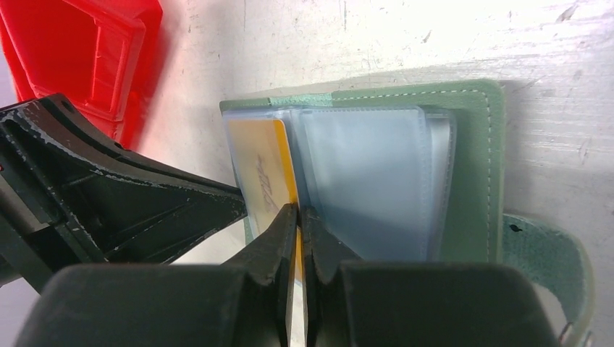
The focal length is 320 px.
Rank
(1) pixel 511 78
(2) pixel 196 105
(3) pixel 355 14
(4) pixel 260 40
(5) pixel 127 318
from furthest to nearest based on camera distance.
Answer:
(2) pixel 196 105 → (4) pixel 260 40 → (3) pixel 355 14 → (1) pixel 511 78 → (5) pixel 127 318

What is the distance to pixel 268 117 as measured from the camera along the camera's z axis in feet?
0.48

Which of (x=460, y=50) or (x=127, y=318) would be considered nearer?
(x=127, y=318)

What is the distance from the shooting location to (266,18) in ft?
0.51

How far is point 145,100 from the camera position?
30.7 cm

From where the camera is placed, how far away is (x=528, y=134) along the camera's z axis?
9.1 cm

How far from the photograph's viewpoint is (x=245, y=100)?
18.7 centimetres

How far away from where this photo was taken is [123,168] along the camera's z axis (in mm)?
158

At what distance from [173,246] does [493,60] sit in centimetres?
17.5

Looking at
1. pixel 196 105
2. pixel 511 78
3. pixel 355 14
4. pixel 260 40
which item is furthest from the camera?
pixel 196 105

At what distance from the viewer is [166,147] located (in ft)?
0.98

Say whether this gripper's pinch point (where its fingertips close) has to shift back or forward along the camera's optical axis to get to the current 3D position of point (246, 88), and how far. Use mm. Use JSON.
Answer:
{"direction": "forward", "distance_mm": 34}

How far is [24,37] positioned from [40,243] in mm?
226

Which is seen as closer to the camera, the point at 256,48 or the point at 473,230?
the point at 473,230

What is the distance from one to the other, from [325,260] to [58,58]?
0.32 m

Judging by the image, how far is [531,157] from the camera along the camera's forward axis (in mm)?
92

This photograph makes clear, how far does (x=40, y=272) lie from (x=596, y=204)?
209 mm

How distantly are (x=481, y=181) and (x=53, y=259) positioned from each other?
181mm

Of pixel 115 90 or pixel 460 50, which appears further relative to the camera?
pixel 115 90

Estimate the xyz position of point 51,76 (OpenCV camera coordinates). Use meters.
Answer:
(-0.215, -0.082, 0.263)

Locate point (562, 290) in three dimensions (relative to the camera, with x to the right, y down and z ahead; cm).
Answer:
(8.2, 3.7, 9.9)

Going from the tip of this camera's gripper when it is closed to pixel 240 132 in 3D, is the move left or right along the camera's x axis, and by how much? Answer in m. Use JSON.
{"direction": "left", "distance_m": 0.032}

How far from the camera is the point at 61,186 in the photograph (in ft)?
0.47

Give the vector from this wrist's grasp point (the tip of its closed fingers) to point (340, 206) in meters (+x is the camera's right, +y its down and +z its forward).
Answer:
(0.019, -0.004, -0.014)

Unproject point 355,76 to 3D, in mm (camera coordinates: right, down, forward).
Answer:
(21, -40, 129)

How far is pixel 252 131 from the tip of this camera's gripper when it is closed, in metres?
0.05

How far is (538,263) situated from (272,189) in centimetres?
11.3
